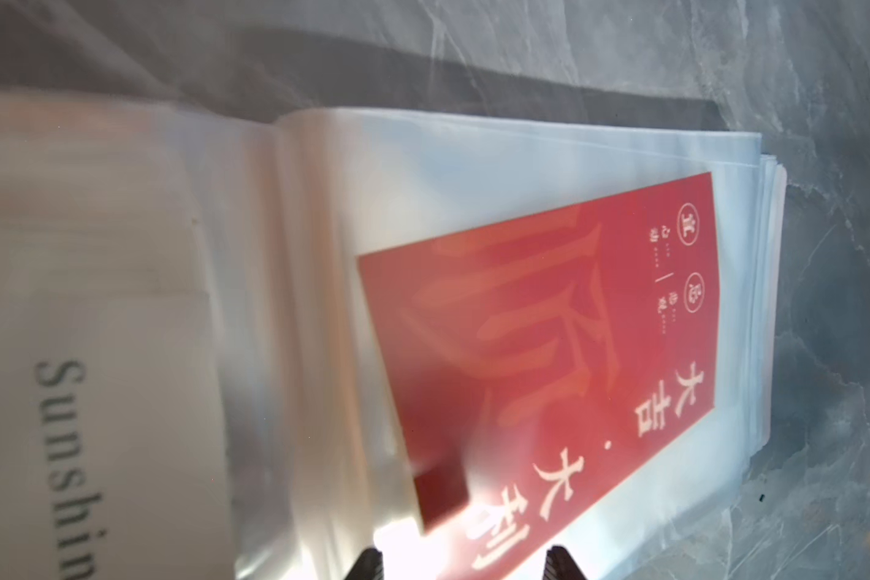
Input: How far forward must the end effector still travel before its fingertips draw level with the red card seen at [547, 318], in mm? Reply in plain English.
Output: The red card seen at [547, 318] lies ahead of the gripper tips, along the gripper axis, by 44mm.
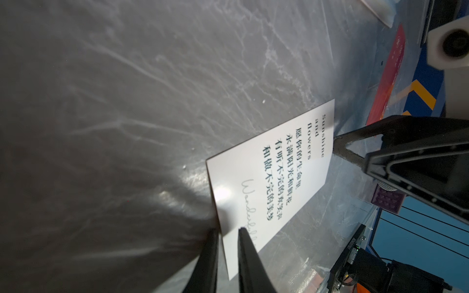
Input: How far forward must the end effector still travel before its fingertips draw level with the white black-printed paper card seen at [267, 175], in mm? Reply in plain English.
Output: The white black-printed paper card seen at [267, 175] lies ahead of the gripper tips, along the gripper axis, by 32mm.
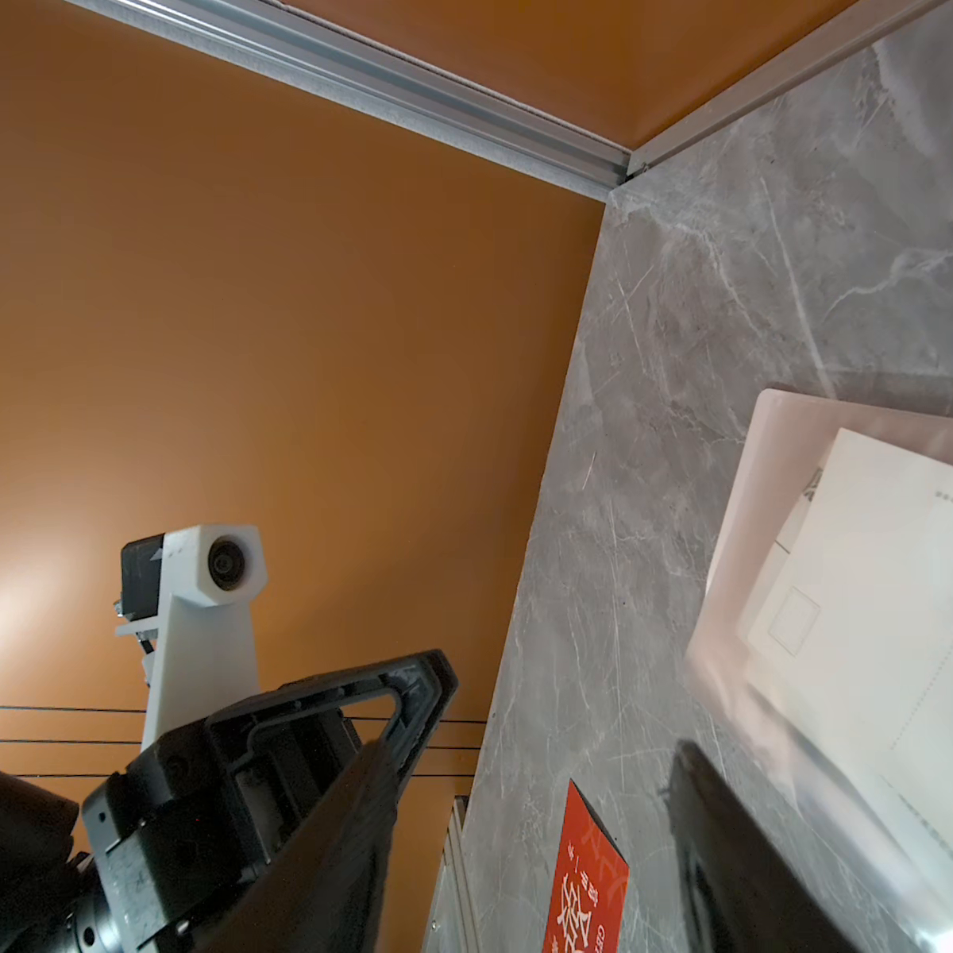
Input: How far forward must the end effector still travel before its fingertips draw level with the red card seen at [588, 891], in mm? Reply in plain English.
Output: The red card seen at [588, 891] lies ahead of the gripper tips, along the gripper axis, by 139mm.
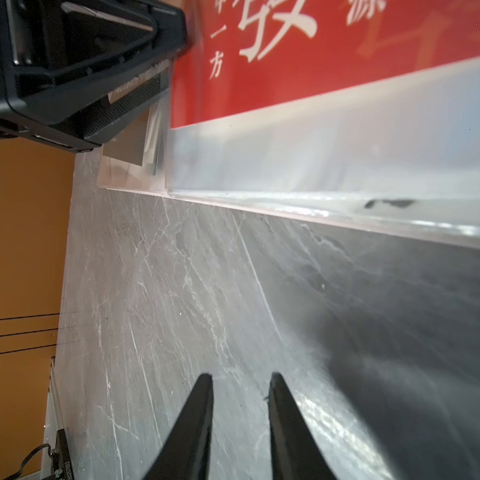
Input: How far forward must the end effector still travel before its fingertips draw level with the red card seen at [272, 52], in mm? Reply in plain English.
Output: The red card seen at [272, 52] lies ahead of the gripper tips, along the gripper axis, by 63mm.
